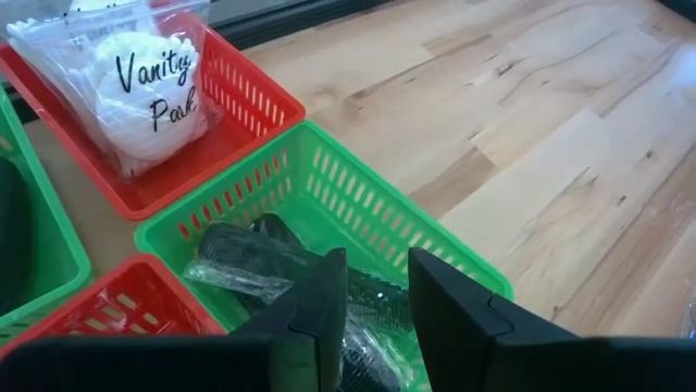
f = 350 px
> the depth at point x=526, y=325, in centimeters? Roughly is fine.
Estimated at 6 cm.
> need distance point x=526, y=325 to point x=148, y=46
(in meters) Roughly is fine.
Straight line: 0.23 m.
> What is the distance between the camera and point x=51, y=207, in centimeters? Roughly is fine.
Point x=51, y=207 sits about 16 cm away.
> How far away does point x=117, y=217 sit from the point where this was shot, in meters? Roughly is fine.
Roughly 0.22 m from the viewpoint.
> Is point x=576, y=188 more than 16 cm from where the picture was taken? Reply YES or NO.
YES.
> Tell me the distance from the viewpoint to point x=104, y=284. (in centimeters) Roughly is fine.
15 cm.
